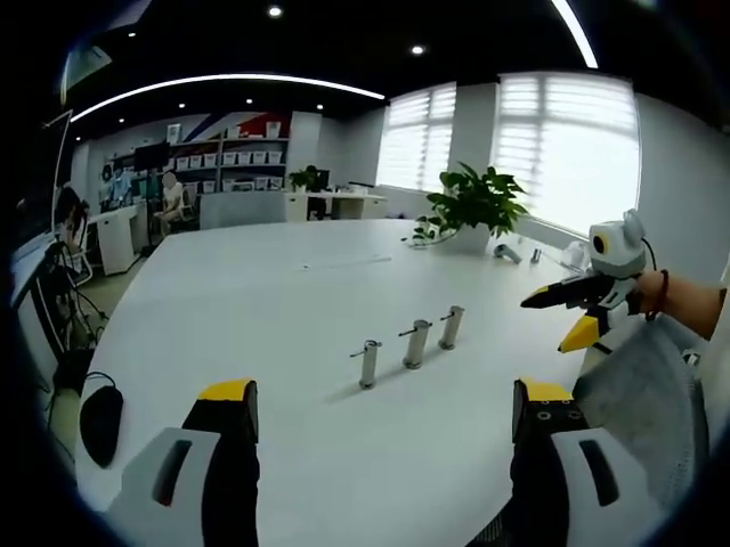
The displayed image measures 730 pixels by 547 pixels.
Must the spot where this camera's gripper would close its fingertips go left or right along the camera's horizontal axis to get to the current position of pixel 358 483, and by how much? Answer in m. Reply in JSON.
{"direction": "left", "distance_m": 0.023}

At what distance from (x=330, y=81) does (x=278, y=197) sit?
3446 mm

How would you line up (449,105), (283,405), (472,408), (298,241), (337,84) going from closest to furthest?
(283,405) < (472,408) < (298,241) < (449,105) < (337,84)

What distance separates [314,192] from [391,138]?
178.8 cm

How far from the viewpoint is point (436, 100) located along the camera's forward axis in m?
2.901

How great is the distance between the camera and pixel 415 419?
220 millimetres

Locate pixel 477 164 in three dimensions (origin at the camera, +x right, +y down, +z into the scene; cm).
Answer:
(115.8, -138.0, 254.7)

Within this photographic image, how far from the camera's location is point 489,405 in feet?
0.789

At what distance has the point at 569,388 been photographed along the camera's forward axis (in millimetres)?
253

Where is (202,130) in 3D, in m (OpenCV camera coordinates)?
(-3.945, -3.238, 3.421)

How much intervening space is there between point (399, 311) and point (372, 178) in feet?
14.572

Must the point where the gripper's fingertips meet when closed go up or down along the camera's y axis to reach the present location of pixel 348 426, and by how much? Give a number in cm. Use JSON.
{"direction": "down", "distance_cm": 8.9}

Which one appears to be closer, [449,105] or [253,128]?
[449,105]

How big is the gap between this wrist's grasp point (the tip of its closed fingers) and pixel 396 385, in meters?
0.166

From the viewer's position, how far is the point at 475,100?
232.5cm

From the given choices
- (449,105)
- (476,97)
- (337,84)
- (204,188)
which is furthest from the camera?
(204,188)

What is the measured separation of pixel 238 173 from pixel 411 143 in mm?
3490

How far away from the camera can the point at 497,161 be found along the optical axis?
7.643 feet

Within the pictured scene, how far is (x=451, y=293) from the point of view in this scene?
533 millimetres

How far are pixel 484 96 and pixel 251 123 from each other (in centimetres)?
463.2

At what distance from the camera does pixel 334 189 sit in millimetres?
3732

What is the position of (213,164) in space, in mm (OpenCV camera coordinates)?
(-3444, -2319, 3640)

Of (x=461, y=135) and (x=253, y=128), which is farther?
(x=253, y=128)

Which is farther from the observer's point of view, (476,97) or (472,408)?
(476,97)

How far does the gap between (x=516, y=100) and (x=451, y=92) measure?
1119 mm

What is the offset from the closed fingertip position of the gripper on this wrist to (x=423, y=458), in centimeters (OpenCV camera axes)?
(3.5, 11.0, 6.1)

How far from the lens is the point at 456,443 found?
191mm
